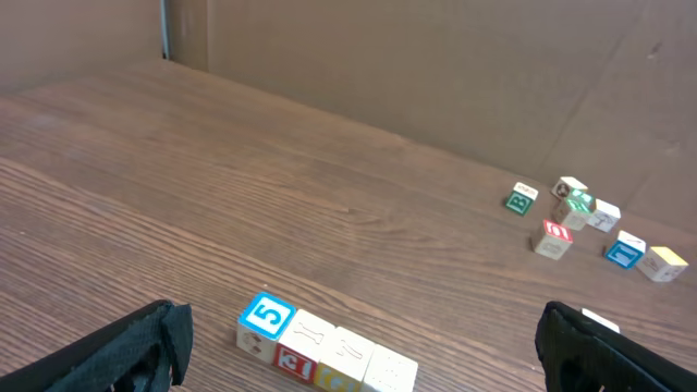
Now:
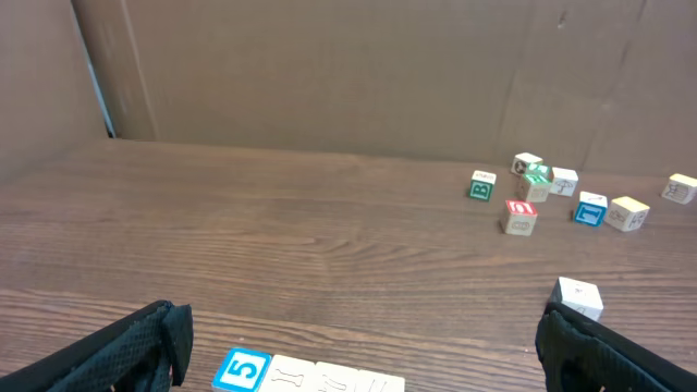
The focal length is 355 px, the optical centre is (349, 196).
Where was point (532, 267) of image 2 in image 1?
[554, 291]
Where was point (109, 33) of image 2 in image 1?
out of view
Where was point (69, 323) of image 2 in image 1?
[109, 228]
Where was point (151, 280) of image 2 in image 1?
[189, 208]
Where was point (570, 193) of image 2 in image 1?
[607, 228]
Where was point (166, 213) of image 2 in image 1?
[210, 147]
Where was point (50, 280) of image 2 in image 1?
[97, 183]
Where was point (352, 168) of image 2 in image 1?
[395, 148]
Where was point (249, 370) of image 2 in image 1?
[274, 317]
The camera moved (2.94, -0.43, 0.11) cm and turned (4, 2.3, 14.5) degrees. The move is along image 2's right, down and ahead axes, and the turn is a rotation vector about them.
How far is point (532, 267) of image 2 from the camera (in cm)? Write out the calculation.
In image 1: (554, 291)
Lens distortion: small
Corrected for the turn = (554, 291) rotated by (-4, -2.3, -14.5) degrees = (559, 263)
Parallax in x = 559 − 532 = 27 px
Pixels from centre = 559 − 349 = 210 px
Depth = (focal length × move right − pixels from centre × move ahead) / parallax = (355 × 2.94 − 210 × 0.11) / 27 = (1043.7 − 23.1) / 27 = 1020.6 / 27 = 37.8 cm
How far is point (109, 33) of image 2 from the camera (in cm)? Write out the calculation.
In image 1: out of view, so can't triangulate
Estimated depth ≈ 59.1 cm
